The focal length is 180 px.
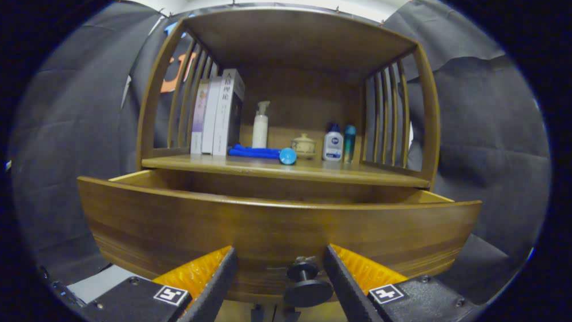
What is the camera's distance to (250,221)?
130 mm

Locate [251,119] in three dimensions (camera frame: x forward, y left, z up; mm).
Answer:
(596, 114, 161)

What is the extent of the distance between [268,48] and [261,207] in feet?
1.753

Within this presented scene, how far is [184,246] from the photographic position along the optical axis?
0.128 m

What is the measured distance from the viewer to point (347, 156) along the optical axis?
608mm

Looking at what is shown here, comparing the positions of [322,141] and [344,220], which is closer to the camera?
[344,220]

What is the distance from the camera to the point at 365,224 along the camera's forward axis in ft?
0.441

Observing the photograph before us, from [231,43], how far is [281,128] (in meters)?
0.365

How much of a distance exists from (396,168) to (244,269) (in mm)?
424

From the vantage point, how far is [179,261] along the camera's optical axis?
0.128 metres

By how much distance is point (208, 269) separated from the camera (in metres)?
0.092

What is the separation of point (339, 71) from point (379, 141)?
31.7 cm

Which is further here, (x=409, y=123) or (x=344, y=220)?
(x=409, y=123)

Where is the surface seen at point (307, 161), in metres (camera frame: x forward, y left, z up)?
(0.465, -0.056, -0.002)

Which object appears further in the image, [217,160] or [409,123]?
[409,123]

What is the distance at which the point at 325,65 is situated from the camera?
1.767 feet

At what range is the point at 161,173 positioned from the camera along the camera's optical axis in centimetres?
27.8

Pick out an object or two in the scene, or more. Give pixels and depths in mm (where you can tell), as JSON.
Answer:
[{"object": "white pump bottle", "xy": [260, 125], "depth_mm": 550}, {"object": "blue cloth", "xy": [253, 152], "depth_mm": 463}, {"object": "countertop", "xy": [367, 173]}, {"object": "slim teal bottle", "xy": [349, 143], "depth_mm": 604}, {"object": "drawer", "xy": [276, 228], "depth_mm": 131}, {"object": "small lidded jar", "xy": [303, 145], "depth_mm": 534}]
